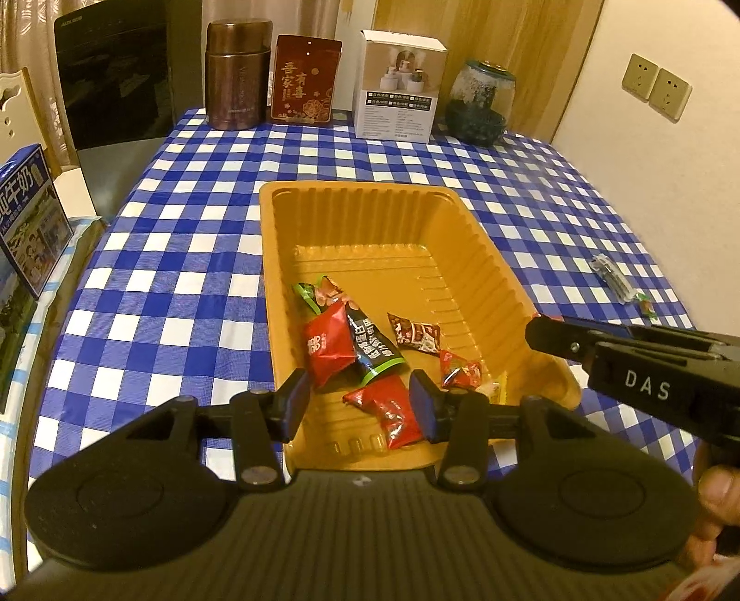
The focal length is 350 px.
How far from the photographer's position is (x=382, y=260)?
0.365 meters

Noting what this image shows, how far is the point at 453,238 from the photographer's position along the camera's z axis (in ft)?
1.157

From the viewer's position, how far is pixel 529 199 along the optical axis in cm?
51.0

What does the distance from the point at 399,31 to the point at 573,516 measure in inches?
28.10

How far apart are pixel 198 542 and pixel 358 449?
204 mm

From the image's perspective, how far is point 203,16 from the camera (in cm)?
95.8

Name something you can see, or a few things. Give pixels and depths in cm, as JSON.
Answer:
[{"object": "red packet", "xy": [393, 416], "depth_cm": 22.1}, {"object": "orange tray", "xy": [273, 258], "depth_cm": 25.0}]

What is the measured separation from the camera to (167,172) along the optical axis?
0.412 metres

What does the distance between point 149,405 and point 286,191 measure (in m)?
0.227

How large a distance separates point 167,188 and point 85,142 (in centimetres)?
54.8

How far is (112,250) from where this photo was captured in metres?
0.307

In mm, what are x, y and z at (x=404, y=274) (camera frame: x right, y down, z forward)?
(45, -19, 356)

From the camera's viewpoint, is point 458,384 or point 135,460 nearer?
point 135,460

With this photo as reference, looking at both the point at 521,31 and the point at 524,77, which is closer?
the point at 521,31

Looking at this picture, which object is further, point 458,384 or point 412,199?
point 412,199

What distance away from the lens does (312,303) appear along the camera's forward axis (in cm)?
28.9

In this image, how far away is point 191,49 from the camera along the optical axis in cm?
63.2

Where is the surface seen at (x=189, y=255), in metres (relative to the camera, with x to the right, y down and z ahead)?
(-0.175, -0.039, 0.323)
